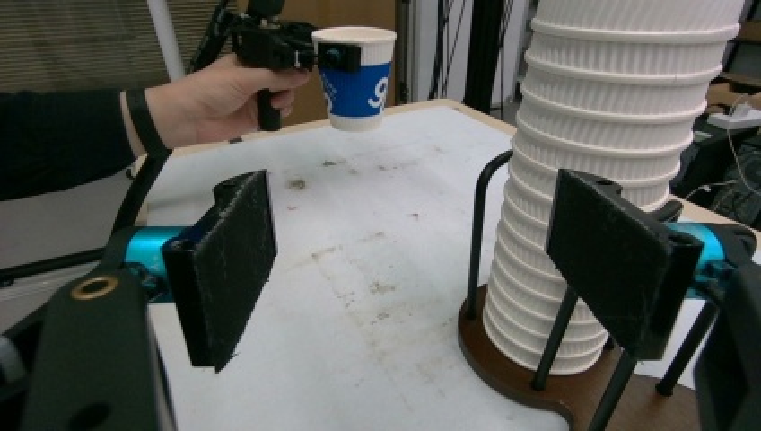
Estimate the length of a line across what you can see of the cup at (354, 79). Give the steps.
Actual size: about 6.5 cm
Edge pixels: (322, 79), (388, 79)
Size in pixels = 388 - 322 = 66 px
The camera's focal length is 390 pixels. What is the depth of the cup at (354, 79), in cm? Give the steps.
Distance = focal length * actual size / size in pixels = 390 * 6.5 / 66 = 38.4 cm
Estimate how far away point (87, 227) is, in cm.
173.4
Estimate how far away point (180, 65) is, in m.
1.854
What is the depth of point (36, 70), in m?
1.645
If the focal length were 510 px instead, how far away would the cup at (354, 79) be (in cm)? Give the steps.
Distance = focal length * actual size / size in pixels = 510 * 6.5 / 66 = 50.2 cm
